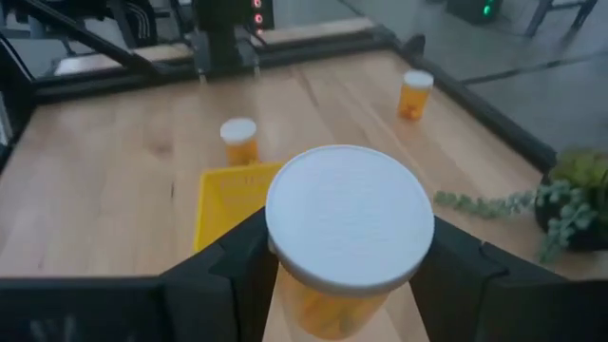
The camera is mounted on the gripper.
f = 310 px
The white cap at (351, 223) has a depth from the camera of 8.1cm.
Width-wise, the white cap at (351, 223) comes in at 4.5cm.
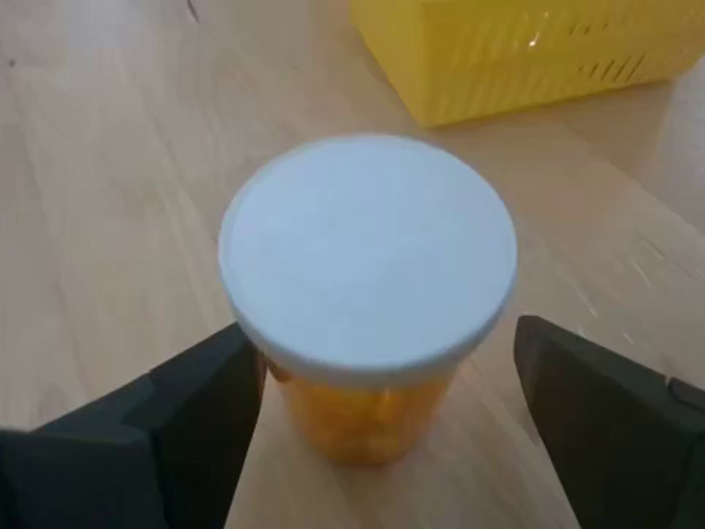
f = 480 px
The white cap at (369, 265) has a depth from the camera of 7.1cm.
